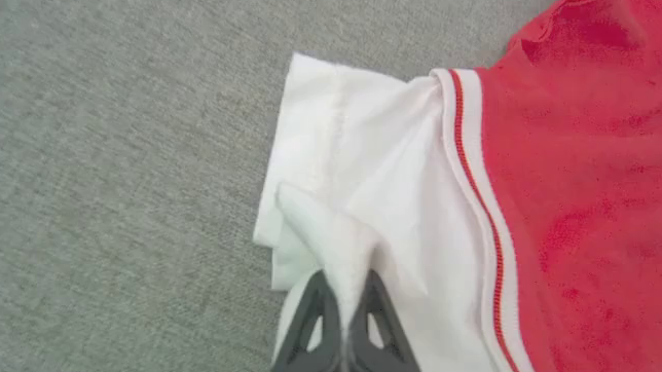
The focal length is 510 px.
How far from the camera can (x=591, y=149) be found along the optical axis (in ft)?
0.630

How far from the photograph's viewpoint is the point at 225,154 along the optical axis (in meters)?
0.143

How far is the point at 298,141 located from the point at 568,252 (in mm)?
103

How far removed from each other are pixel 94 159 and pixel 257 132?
0.043 metres

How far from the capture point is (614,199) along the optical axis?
19.3cm

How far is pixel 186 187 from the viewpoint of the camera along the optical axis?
135 millimetres

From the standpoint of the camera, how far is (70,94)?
0.132 m

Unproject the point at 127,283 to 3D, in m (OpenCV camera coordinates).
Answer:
(-0.048, 0.023, 0.123)

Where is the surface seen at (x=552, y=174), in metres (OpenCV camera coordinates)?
(0.080, -0.004, 0.179)

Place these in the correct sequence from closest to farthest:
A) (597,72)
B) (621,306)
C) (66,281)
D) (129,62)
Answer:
1. (66,281)
2. (129,62)
3. (621,306)
4. (597,72)

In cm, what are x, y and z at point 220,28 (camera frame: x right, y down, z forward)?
(-3.3, -4.7, 15.7)

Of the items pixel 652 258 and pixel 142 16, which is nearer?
pixel 142 16

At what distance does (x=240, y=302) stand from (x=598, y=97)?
18.0 cm

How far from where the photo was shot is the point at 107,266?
4.82 inches

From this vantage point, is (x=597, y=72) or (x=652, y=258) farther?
(x=597, y=72)

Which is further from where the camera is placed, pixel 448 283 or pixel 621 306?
pixel 621 306

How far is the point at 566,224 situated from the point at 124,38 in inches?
6.06

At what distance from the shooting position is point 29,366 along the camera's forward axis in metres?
0.111

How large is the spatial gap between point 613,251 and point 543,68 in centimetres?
8.3

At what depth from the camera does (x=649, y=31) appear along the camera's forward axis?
26.4 centimetres

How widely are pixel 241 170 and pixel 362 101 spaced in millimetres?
42

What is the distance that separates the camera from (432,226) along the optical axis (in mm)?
135

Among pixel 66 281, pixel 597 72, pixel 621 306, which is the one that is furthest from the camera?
pixel 597 72
